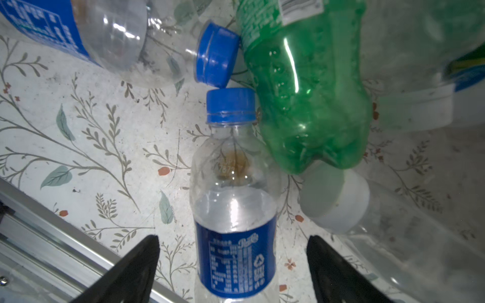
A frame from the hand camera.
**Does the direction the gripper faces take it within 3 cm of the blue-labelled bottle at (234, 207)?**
Yes

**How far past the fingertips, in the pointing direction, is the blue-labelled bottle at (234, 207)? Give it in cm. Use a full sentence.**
The remaining forward travel before the fingers are even with the blue-labelled bottle at (234, 207) is 0.6 cm.

